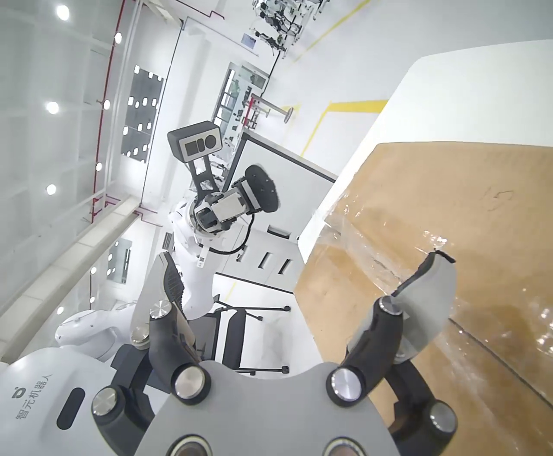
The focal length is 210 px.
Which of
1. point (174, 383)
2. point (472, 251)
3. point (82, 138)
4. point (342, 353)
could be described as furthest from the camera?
point (82, 138)

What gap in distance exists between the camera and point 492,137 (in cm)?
29.3

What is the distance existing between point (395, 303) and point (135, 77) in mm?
6061

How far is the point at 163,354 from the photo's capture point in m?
0.068

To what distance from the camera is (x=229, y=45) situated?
13.864 feet

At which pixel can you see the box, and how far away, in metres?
(453, 185), 0.160 metres

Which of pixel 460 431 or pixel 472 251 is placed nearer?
pixel 460 431

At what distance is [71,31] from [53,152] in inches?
76.88

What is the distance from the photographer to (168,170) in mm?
5091

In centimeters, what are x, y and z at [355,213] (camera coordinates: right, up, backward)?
(10.2, 2.0, -26.1)

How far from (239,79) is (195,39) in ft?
3.752

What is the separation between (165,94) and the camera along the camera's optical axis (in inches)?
174.98

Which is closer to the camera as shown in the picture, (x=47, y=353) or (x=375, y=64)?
(x=47, y=353)

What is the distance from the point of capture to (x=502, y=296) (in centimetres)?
11.3

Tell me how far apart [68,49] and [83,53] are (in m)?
0.319

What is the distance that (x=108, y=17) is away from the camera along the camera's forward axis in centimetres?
339.5

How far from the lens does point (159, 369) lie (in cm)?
6.6

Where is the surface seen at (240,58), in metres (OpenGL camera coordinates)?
(-0.678, 3.693, -4.354)
